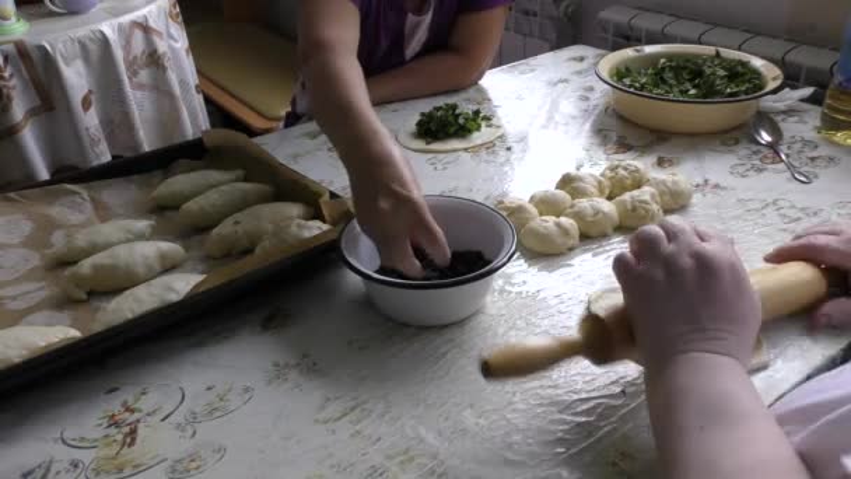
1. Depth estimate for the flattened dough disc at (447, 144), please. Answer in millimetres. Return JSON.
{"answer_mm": 1352}
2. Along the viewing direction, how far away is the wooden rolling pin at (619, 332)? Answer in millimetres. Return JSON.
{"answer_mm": 919}
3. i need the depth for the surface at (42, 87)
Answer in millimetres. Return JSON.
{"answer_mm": 1746}
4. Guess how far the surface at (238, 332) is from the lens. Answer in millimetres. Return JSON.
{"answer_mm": 1035}
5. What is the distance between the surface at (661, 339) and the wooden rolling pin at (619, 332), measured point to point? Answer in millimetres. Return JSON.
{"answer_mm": 49}
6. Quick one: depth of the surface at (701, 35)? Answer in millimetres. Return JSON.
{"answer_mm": 1814}
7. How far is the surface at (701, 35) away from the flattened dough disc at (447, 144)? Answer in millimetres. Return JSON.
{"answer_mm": 707}
